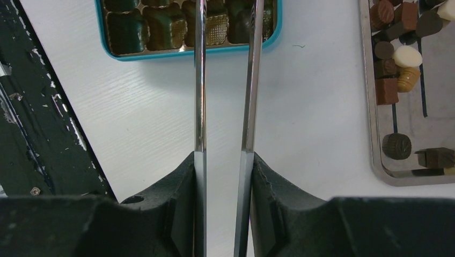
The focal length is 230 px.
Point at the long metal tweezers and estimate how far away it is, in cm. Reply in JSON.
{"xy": [242, 222], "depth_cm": 11.3}
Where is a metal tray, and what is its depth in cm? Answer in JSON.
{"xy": [419, 117], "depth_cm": 31.9}
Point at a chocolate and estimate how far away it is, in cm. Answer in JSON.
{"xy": [386, 84], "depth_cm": 30.2}
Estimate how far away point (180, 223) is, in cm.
8.2
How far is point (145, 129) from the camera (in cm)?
30.3
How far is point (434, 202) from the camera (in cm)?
3.4
